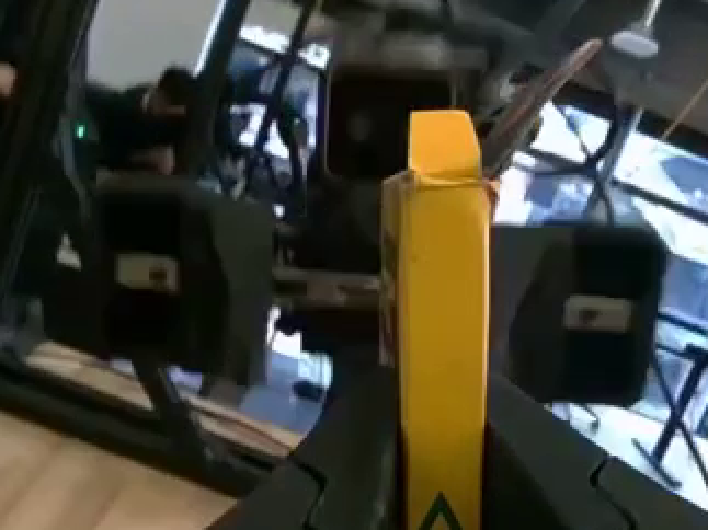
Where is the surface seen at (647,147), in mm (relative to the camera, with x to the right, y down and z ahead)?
(1712, -681, 4126)

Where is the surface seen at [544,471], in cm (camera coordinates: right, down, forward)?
(1.9, 2.1, 7.0)

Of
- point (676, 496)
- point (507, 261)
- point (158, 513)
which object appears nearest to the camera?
point (676, 496)

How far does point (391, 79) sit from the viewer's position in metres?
0.224

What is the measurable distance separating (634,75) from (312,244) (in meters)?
4.359

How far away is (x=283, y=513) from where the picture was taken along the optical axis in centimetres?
6.4

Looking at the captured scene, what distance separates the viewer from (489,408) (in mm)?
88

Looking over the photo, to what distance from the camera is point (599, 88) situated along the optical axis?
13.563 feet

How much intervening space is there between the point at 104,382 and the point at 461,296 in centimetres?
70.3

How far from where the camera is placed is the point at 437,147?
9.3 centimetres

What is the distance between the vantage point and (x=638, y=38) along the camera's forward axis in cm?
410.1

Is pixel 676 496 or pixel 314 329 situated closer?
pixel 676 496

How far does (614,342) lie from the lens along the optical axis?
0.212 metres

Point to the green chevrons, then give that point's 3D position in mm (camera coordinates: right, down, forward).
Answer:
(441,520), at (10, 30, 83)

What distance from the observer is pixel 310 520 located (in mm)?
63

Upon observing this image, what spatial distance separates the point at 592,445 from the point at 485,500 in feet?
0.051

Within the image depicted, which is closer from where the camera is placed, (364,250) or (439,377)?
(439,377)

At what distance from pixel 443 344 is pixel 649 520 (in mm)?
30
